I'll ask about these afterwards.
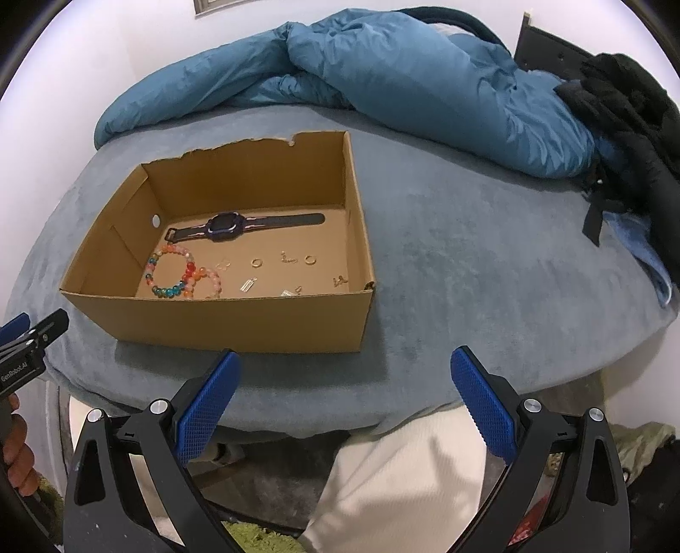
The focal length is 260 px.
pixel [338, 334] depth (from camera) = 0.193 m
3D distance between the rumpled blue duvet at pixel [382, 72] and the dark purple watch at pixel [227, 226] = 0.372 m
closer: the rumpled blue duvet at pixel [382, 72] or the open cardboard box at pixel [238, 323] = The open cardboard box
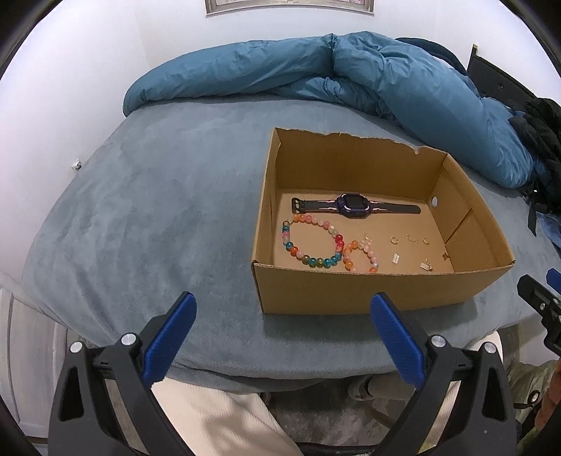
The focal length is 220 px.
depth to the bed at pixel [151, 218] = 0.311 m
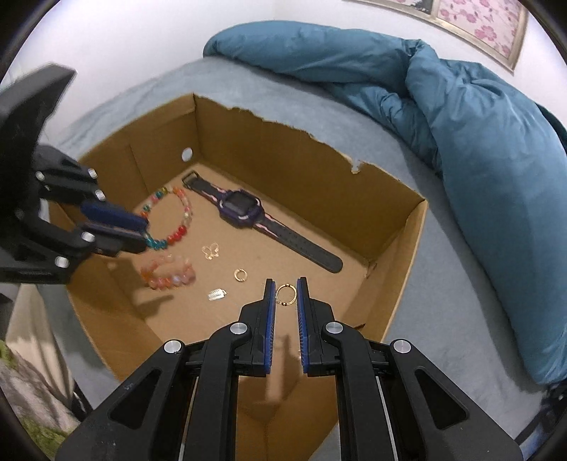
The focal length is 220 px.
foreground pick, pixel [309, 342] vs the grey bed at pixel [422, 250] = Pixel [309, 342]
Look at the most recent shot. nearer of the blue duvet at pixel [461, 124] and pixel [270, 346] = Pixel [270, 346]
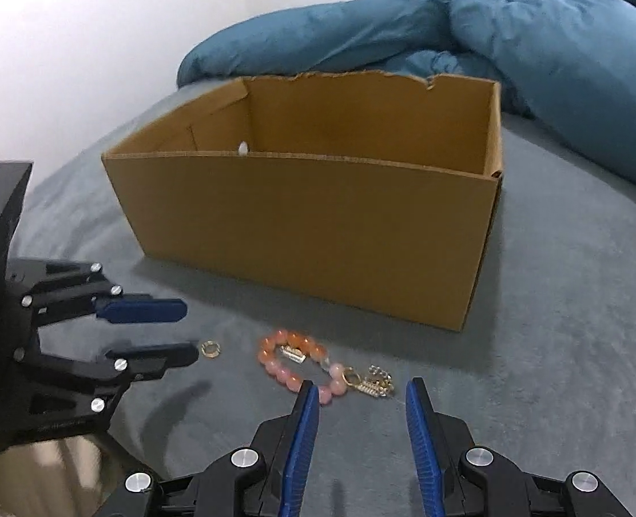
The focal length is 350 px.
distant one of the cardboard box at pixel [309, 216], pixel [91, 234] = Pixel [91, 234]
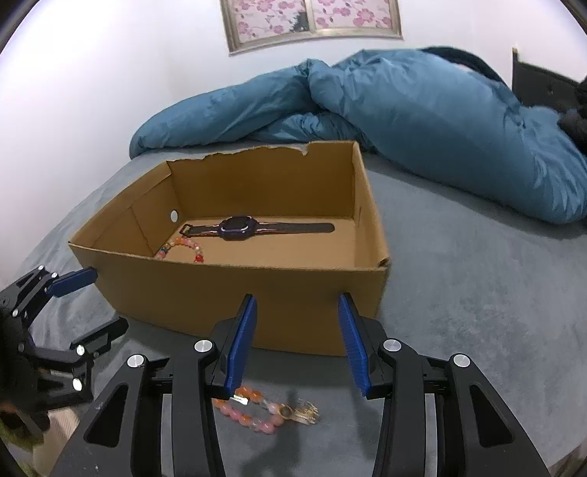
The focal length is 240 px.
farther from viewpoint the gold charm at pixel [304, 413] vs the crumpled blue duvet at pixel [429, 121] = The crumpled blue duvet
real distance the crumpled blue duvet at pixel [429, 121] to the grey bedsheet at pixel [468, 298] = 0.271 m
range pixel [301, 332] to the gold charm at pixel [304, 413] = 0.068 m
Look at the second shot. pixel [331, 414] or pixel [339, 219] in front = Pixel [339, 219]
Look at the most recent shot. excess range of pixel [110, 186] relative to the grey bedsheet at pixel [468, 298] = 0.420 m
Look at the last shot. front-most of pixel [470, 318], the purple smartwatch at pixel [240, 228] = Pixel [470, 318]
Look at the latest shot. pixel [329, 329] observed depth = 0.147 m
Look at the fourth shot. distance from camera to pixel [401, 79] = 0.316 m
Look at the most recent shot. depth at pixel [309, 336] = 0.158 m
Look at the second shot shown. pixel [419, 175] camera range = 0.305 m
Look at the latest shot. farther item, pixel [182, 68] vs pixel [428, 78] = Pixel [182, 68]
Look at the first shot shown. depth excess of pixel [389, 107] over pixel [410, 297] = 0.143 m
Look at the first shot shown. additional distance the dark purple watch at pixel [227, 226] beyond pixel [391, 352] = 0.071 m
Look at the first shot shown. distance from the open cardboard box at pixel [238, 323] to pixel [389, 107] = 0.464 m
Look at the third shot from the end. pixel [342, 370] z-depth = 0.058 m
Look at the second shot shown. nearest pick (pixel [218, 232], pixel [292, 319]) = Pixel [292, 319]
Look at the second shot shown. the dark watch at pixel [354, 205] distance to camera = 0.314 m
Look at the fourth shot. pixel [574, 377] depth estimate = 0.165 m
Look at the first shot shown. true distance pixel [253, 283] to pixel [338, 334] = 0.135 m
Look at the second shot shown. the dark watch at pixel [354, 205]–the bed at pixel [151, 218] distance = 0.327 m
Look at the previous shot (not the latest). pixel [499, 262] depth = 0.250 m
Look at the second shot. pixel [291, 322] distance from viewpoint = 0.226 m
